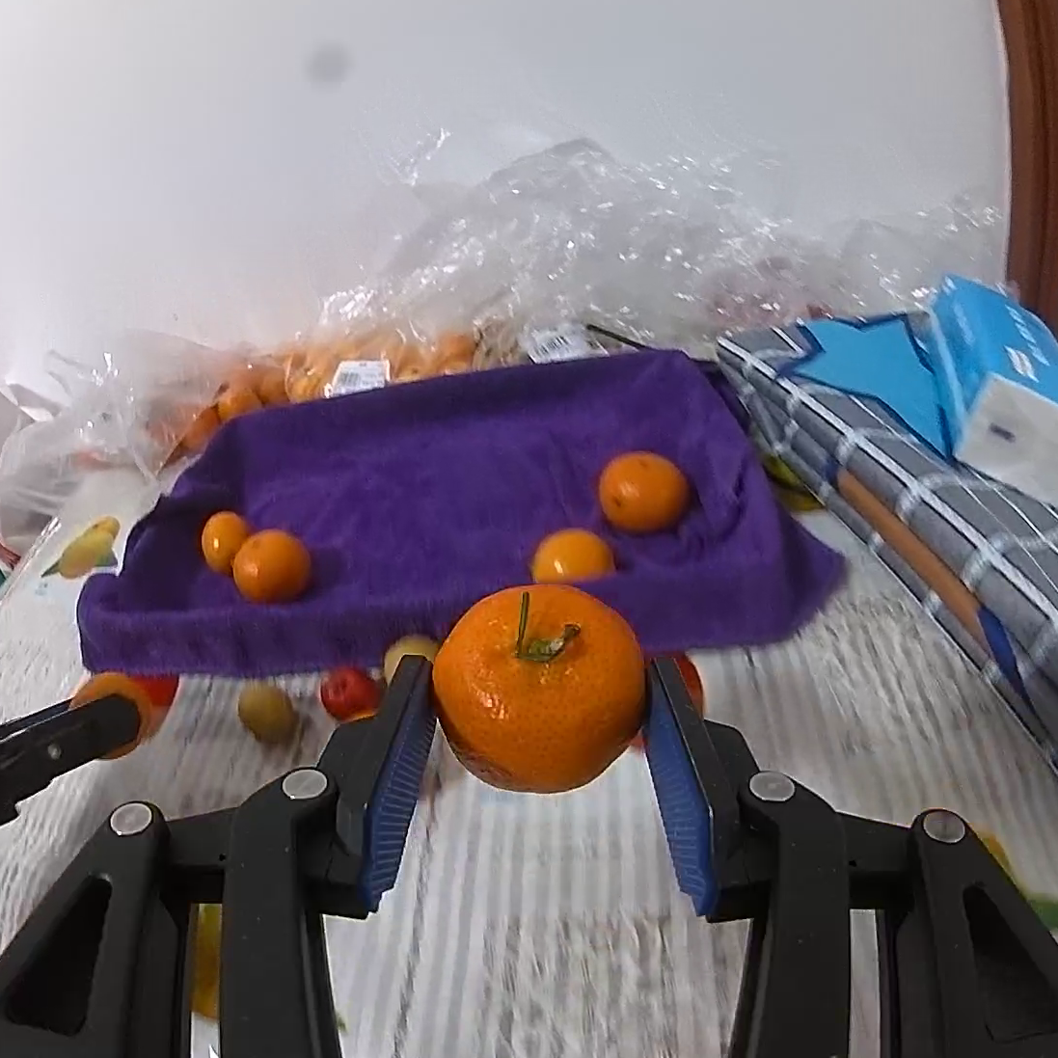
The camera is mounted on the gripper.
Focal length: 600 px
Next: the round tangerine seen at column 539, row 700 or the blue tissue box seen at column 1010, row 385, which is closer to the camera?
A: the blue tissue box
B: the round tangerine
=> B
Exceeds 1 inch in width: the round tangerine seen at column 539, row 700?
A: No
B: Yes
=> B
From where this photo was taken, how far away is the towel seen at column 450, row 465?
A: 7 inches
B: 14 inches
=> B
